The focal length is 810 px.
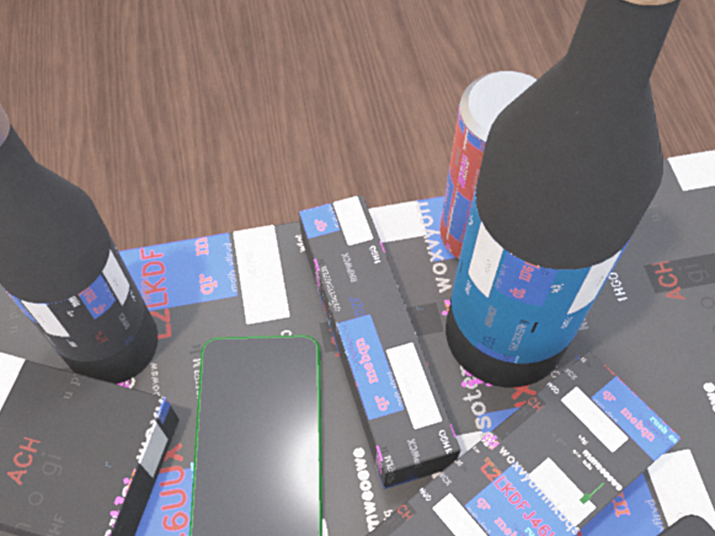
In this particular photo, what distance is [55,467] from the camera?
0.435 meters

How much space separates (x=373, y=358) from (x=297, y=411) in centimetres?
5.9

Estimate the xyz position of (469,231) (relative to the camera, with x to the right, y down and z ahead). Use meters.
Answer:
(0.056, -0.018, 0.409)

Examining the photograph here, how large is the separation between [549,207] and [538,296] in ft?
0.233

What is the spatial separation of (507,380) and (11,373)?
0.292 m

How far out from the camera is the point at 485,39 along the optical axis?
1.566 metres

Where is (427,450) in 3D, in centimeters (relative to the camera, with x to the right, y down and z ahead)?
(3.8, 10.0, 44.4)

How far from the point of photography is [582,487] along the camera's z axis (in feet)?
1.352

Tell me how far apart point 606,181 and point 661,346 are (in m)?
0.227

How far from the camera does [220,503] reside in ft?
1.503

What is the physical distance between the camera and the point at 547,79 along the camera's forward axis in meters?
0.323

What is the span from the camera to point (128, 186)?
1404 millimetres

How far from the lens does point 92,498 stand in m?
0.427

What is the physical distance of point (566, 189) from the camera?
1.079 ft
